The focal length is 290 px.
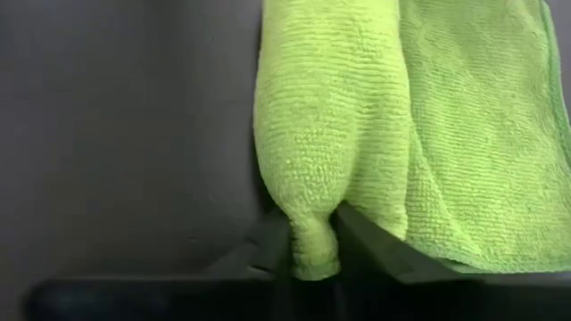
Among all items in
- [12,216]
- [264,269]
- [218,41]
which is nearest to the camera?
[264,269]

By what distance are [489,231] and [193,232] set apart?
12.5 cm

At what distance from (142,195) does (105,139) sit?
2.7cm

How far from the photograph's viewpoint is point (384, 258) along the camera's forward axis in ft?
0.216

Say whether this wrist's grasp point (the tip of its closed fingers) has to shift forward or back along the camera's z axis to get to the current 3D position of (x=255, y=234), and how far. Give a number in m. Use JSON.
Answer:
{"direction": "back", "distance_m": 0.032}

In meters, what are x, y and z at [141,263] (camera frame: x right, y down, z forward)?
(-0.049, 0.035, 0.098)

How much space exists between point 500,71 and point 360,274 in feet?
0.483

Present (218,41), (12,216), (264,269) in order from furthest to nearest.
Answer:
(218,41) → (12,216) → (264,269)

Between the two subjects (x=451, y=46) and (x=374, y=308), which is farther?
(x=451, y=46)

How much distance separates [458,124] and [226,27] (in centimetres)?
12.1

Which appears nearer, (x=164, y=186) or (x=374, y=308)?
(x=374, y=308)

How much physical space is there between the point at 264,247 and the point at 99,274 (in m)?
0.065

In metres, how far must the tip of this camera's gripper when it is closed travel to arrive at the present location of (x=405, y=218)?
0.036

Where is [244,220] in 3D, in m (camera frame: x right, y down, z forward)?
(-0.015, 0.022, 0.108)

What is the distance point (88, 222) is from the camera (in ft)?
0.328

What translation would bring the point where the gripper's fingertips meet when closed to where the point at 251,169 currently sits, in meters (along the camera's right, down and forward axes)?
(-0.024, -0.015, 0.005)

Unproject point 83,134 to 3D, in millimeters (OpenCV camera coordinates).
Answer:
(-77, -11, 109)

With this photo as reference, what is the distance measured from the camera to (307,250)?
3.66 inches

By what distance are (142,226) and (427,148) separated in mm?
125

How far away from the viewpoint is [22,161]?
0.103 meters

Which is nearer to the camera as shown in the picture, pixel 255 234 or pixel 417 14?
pixel 255 234

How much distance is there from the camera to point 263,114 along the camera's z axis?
10.6cm

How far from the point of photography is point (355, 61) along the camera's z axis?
110 mm

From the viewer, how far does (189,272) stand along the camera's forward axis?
100 millimetres

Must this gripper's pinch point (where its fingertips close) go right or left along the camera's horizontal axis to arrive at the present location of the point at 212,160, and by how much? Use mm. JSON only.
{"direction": "left", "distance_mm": 39}

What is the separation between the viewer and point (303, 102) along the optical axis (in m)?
0.105

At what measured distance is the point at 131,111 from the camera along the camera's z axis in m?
0.115
